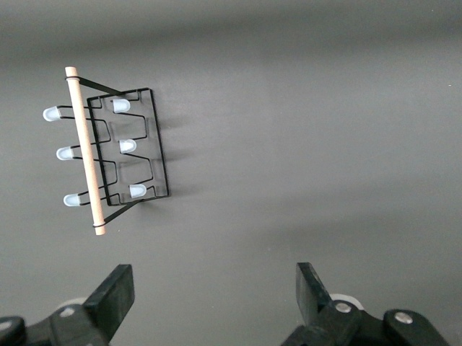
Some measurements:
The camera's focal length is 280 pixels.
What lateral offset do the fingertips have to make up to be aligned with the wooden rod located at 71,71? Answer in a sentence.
I'd say 0.214 m to the left.
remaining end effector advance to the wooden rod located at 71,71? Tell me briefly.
0.236 m from the fingertips.
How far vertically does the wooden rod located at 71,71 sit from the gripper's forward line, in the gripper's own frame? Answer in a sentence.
Shift 0.187 m up to line up.
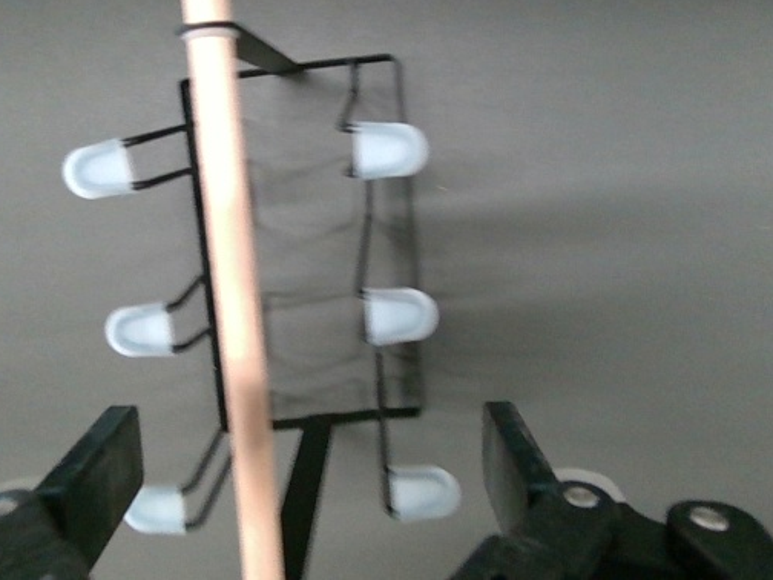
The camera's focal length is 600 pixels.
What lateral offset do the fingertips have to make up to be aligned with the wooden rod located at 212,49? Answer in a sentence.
I'd say 0.032 m to the left.
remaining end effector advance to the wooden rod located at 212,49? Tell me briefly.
0.027 m from the fingertips.
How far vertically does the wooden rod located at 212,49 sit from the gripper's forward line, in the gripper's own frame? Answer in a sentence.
Shift 0.112 m up to line up.
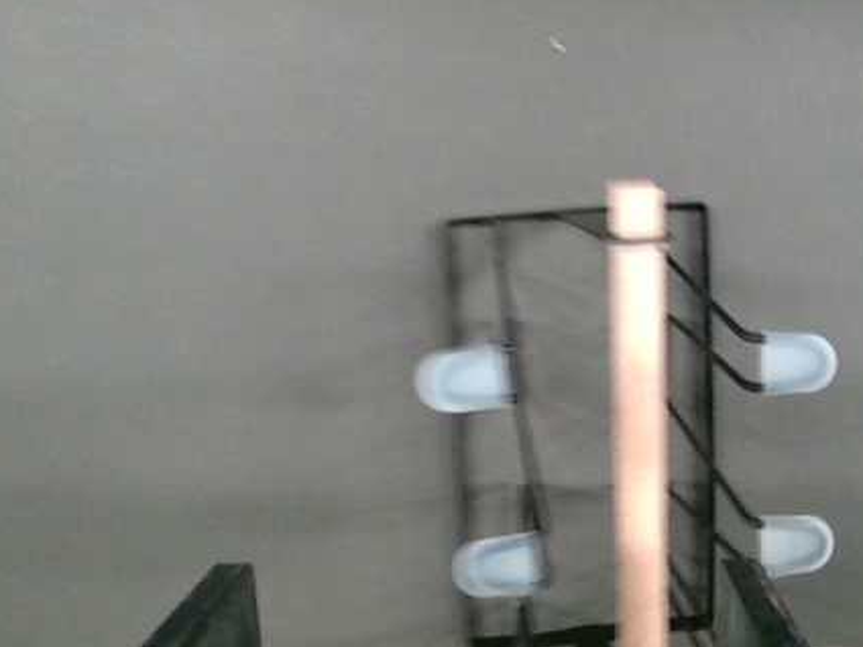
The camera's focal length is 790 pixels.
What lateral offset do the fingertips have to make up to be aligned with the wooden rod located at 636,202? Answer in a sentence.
I'd say 0.035 m to the right.
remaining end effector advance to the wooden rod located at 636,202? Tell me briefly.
0.046 m from the fingertips.
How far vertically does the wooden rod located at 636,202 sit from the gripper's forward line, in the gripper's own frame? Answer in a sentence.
Shift 0.087 m up to line up.
